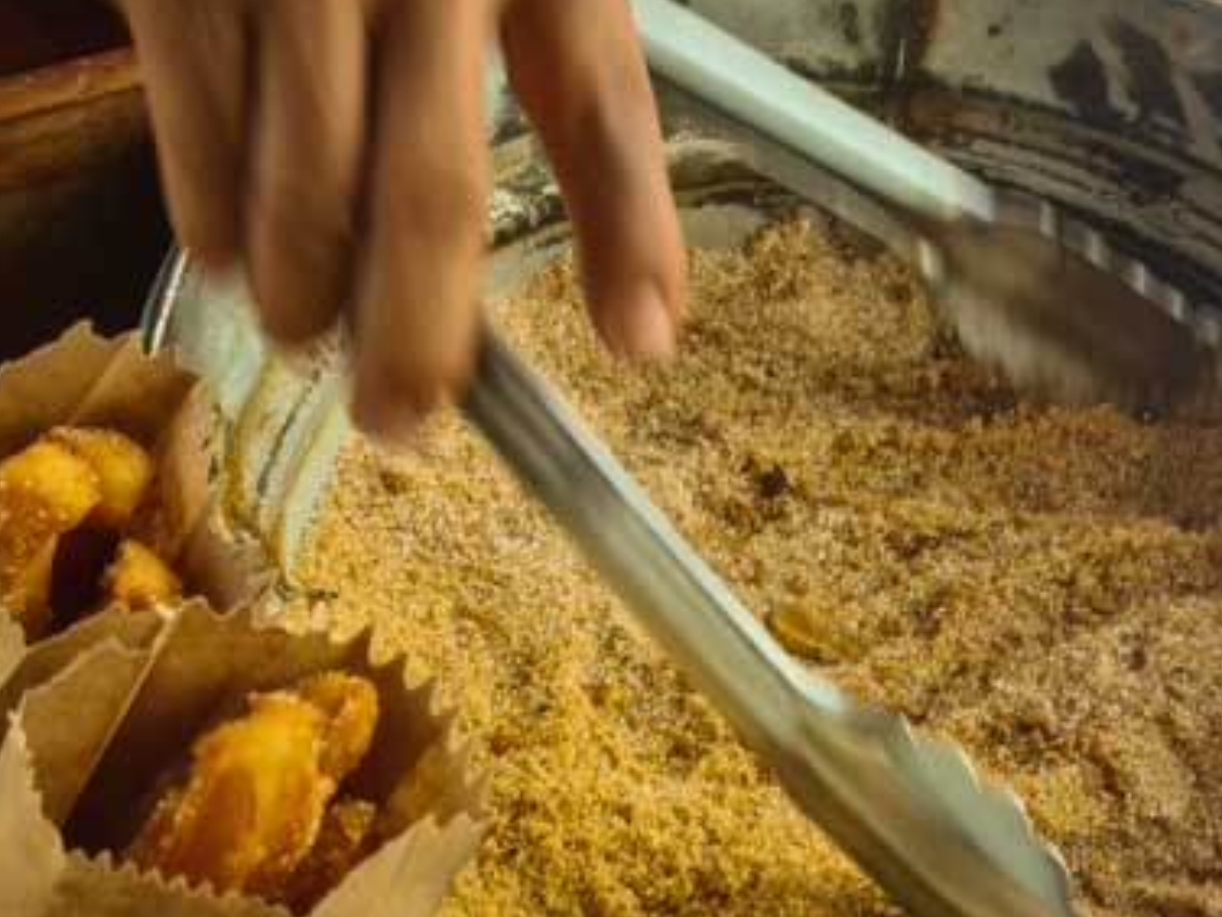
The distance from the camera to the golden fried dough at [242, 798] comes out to 18 inches.
